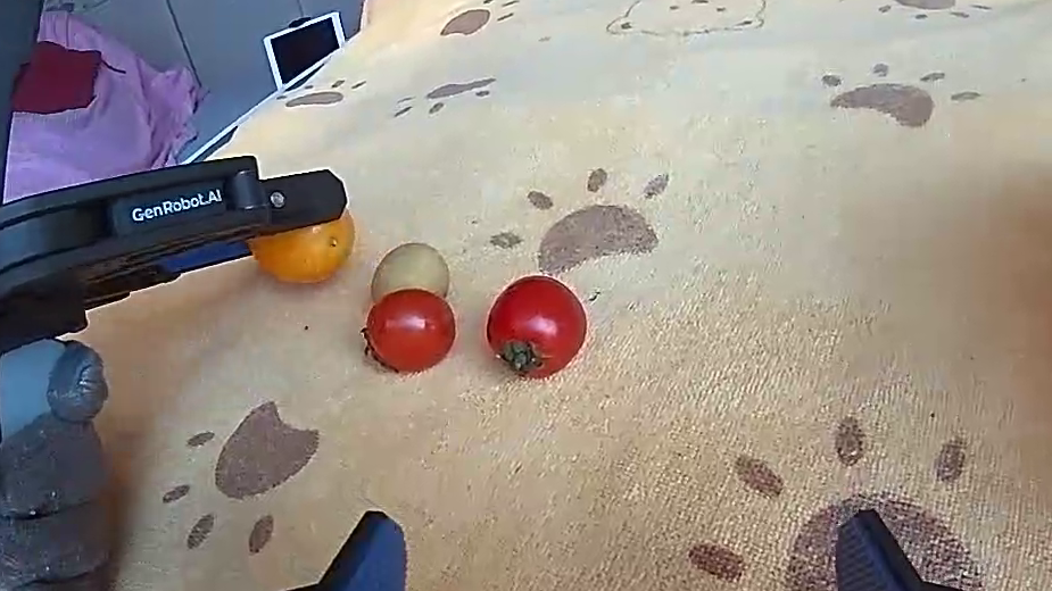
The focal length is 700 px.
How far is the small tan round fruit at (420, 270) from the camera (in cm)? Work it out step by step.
Actual size ≈ 2.6 cm
Opposite edges: (374, 274), (447, 268)
Size in pixels = sqrt((447 - 374)^2 + (274 - 268)^2) = 73 px
Depth = focal length * actual size / size in pixels = 700 * 2.6 / 73 = 24.9 cm
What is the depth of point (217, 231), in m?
0.157
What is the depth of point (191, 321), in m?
0.281
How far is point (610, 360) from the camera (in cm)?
20.9
